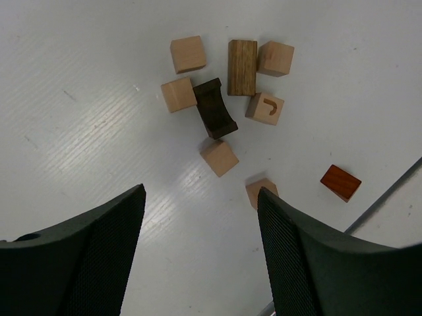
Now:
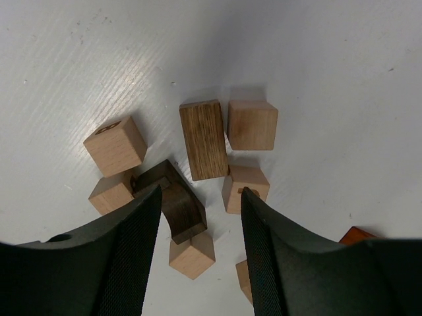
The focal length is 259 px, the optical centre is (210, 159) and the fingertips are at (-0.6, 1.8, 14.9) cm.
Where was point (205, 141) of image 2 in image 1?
[244, 65]
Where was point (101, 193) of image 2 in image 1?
[172, 82]
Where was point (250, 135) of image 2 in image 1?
[276, 59]
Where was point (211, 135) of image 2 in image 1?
[249, 62]
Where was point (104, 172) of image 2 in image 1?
[180, 66]
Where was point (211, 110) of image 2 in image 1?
[251, 44]
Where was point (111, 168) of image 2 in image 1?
[186, 63]
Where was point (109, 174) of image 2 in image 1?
[184, 67]
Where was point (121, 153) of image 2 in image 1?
[194, 54]
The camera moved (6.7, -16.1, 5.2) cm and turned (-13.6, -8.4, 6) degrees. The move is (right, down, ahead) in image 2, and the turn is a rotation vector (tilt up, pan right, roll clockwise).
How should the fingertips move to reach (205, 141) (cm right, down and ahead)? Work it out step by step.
In image 1: (244, 65)
Lens distortion: small
With the camera's turn undone = (244, 65) rotated by (13.6, 8.4, -6) degrees = (276, -23)
Shift in y = -23 − 141 = -164 px
Pixels from centre = -23 − 159 = -182 px
Depth = (focal length × move down − pixels from centre × move ahead) ÷ shift = (259 × (-16.1) − (-182) × 5.2) ÷ (-164) = (-4169.9 − (-946.4)) ÷ (-164) = -3223.5 ÷ (-164) = 19.7 cm
Right of the camera = (x − centre x) × depth ÷ focal length = (205 − 210) × 19.7 ÷ 259 = -0.4 cm
Down from the camera = (y − centre y) × depth ÷ focal length = (141 − 159) × 19.7 ÷ 259 = -1.4 cm
From the fingertips = (right, down, depth) − fingertips = (-0.4, -1.4, 19.7) − (-0.6, 1.8, 14.9) = (0.2, -3.2, 4.8) cm
If I closed now, would that point be between the fingertips? no
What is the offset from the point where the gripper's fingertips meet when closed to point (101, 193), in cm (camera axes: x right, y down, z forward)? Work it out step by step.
In image 1: (172, 82)
Lens distortion: small
With the camera's turn undone = (172, 82) rotated by (13.6, 8.4, -6) degrees = (196, 13)
Shift in y = 13 − 193 = -180 px
Pixels from centre = 13 − 159 = -146 px
Depth = (focal length × move down − pixels from centre × move ahead) ÷ shift = (259 × (-16.1) − (-146) × 5.2) ÷ (-180) = (-4169.9 − (-759.2)) ÷ (-180) = -3410.7 ÷ (-180) = 18.9 cm
Right of the camera = (x − centre x) × depth ÷ focal length = (101 − 210) × 18.9 ÷ 259 = -8.0 cm
Down from the camera = (y − centre y) × depth ÷ focal length = (193 − 159) × 18.9 ÷ 259 = 2.5 cm
From the fingertips = (right, down, depth) − fingertips = (-8.0, 2.5, 18.9) − (-0.6, 1.8, 14.9) = (-7.4, 0.7, 4.0) cm
If I closed now, would that point be between the fingertips? no
